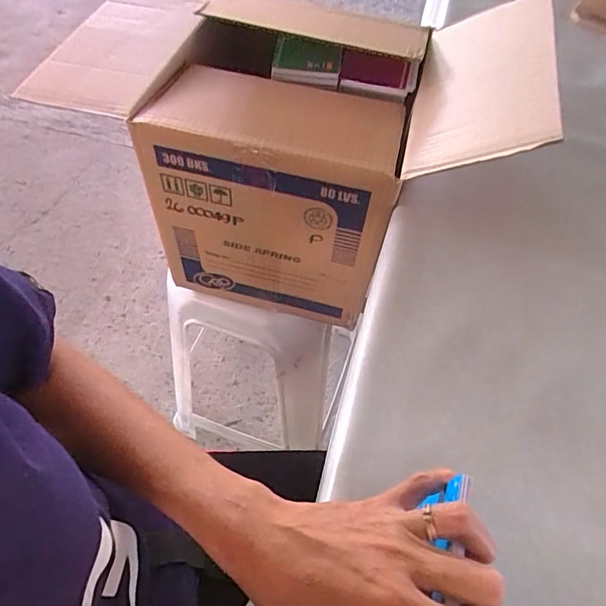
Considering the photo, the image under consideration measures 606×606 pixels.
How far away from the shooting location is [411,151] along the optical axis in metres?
0.473

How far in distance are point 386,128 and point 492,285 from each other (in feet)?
0.660

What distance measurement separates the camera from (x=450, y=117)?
0.464 m

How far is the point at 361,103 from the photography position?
534mm

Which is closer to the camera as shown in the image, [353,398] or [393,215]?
[353,398]

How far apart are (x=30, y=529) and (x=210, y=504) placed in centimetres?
9.4

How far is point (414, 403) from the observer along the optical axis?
1.223 ft

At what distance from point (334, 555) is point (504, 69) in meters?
0.457

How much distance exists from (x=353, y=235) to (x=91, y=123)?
4.358ft

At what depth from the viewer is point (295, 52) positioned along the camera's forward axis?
1.788 feet

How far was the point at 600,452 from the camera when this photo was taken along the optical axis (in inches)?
14.03

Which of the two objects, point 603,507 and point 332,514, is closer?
point 332,514

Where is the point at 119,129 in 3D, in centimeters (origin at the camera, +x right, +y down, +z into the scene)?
(-57.0, -54.0, 149.3)

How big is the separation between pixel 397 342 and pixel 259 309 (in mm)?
328

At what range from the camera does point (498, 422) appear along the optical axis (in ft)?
1.191

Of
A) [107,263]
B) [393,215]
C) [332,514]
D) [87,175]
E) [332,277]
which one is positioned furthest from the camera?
[87,175]

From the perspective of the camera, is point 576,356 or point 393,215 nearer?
point 576,356

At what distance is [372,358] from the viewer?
1.298ft

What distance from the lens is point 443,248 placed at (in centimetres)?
44.6

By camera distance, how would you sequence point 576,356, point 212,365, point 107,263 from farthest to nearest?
point 107,263 > point 212,365 > point 576,356

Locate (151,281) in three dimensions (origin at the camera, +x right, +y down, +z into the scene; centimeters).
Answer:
(-41.2, -6.0, 131.4)

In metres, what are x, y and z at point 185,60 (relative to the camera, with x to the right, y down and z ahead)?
(-0.130, -0.268, 0.529)
